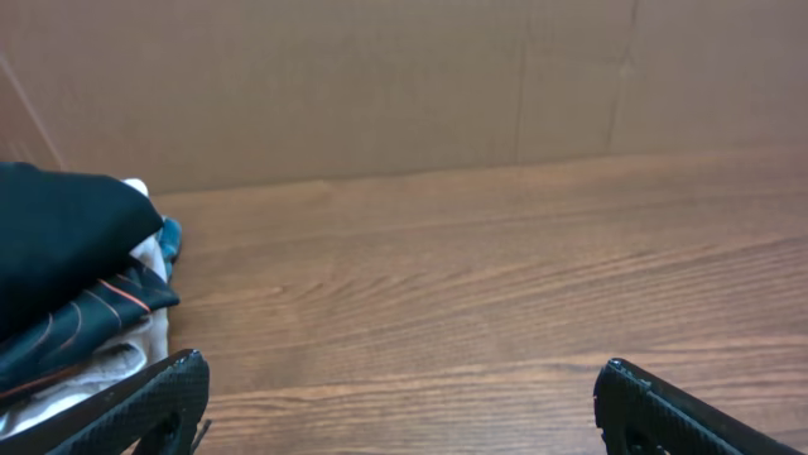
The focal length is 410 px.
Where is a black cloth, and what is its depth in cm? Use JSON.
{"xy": [43, 353], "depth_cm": 22.8}
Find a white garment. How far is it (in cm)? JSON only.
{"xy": [130, 351], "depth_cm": 26.8}
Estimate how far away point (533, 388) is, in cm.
28.2
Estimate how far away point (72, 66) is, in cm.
51.1
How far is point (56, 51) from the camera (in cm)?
50.1
